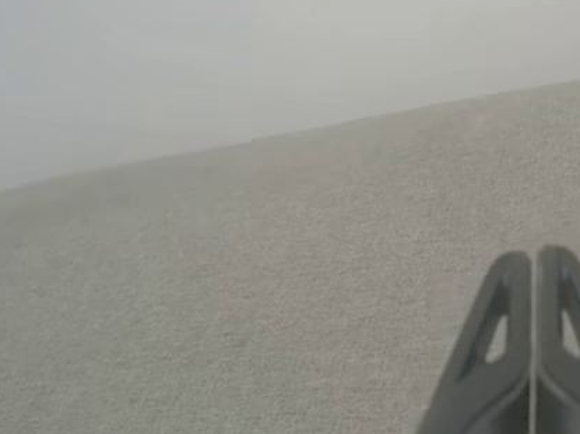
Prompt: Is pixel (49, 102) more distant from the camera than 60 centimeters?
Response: yes

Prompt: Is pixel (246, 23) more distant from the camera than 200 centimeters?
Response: no

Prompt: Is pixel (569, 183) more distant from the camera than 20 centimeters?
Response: yes

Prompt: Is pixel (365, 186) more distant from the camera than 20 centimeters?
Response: yes

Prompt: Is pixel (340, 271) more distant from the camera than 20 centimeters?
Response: yes

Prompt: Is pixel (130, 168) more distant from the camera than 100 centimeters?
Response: no

